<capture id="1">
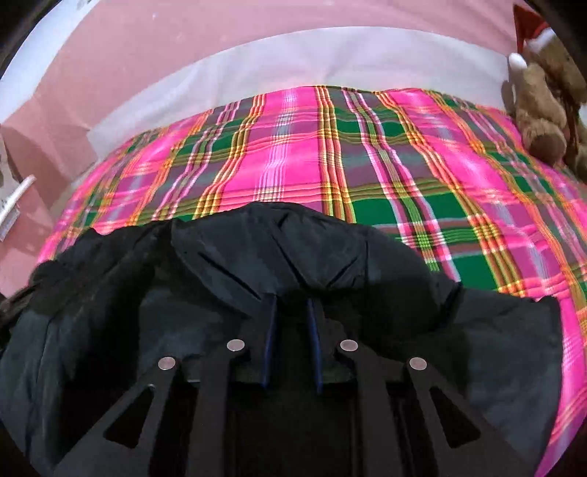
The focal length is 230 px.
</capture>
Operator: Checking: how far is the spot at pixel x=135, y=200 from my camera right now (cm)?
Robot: From the viewpoint of this photo, the spot at pixel x=135, y=200 is 29.3 cm away.
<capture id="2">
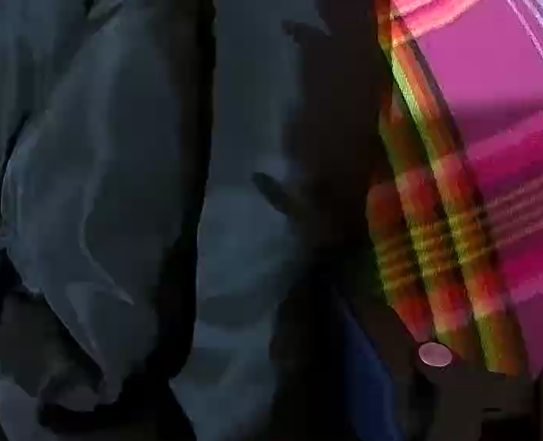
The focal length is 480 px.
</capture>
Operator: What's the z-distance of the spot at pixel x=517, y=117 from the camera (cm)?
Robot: The spot at pixel x=517, y=117 has a depth from the camera of 10.8 cm.
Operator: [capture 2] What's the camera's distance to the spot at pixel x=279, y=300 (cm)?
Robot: From the lens, the spot at pixel x=279, y=300 is about 9.4 cm away.
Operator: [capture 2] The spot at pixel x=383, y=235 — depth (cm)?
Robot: The spot at pixel x=383, y=235 appears at a camera distance of 11.6 cm.
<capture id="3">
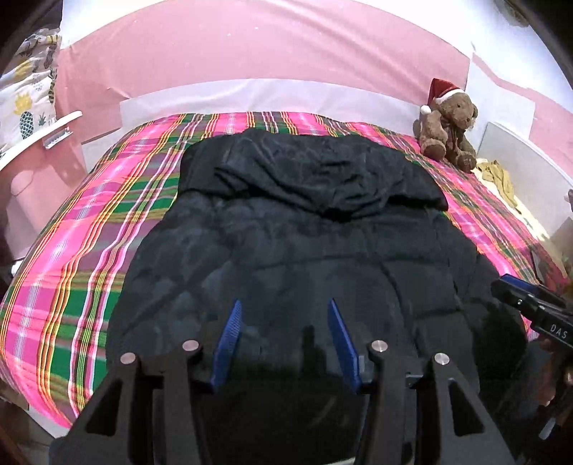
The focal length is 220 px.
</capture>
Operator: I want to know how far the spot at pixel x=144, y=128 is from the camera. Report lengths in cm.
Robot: The estimated depth of the spot at pixel x=144, y=128 from the camera is 59.2 cm.
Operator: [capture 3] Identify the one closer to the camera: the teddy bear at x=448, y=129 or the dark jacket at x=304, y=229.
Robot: Of the teddy bear at x=448, y=129 and the dark jacket at x=304, y=229, the shallower in depth is the dark jacket.
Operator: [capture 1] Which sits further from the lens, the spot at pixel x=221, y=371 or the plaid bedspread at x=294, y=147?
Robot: Of the plaid bedspread at x=294, y=147 and the spot at pixel x=221, y=371, the one with the larger depth is the plaid bedspread at x=294, y=147.
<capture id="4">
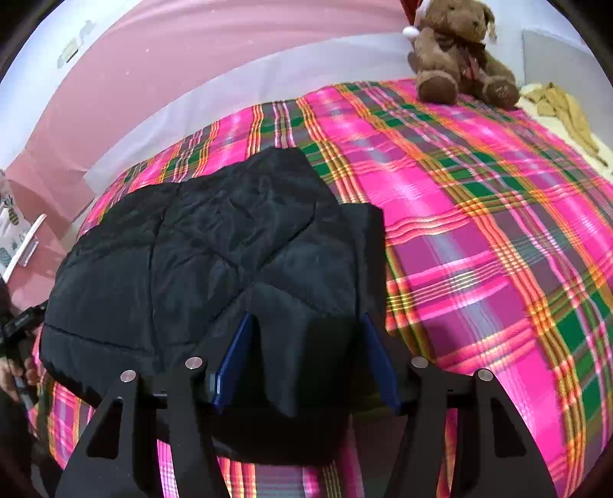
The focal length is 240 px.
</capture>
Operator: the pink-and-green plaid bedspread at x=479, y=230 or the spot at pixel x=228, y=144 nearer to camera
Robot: Measured from the camera, the closer of the pink-and-green plaid bedspread at x=479, y=230 and the spot at pixel x=228, y=144 is the pink-and-green plaid bedspread at x=479, y=230.
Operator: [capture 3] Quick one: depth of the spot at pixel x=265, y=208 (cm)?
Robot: The z-distance from the camera to the spot at pixel x=265, y=208 is 26.9 cm.
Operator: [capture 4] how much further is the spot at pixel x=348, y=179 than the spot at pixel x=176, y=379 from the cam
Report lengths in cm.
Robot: The additional distance from the camera to the spot at pixel x=348, y=179, beyond the spot at pixel x=176, y=379, is 22.6 cm.
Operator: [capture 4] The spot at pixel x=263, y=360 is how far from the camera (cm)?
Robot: The spot at pixel x=263, y=360 sits 10.8 cm from the camera.
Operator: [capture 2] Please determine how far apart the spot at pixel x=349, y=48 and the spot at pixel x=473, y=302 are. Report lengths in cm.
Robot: Measured in 3D, the distance from the spot at pixel x=349, y=48 to the spot at pixel x=473, y=302 is 6.6 cm.
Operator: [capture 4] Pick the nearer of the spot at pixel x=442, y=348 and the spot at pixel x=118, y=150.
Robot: Comparing the spot at pixel x=442, y=348 and the spot at pixel x=118, y=150, the smaller distance from the camera belongs to the spot at pixel x=442, y=348.
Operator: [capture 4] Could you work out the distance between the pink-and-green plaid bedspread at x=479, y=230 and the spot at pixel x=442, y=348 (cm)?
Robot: In the real scene, the pink-and-green plaid bedspread at x=479, y=230 and the spot at pixel x=442, y=348 are separated by 12.8 cm, point to point.
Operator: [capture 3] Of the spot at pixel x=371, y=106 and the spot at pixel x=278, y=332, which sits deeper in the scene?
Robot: Of the spot at pixel x=371, y=106 and the spot at pixel x=278, y=332, the one farther from the camera is the spot at pixel x=371, y=106.
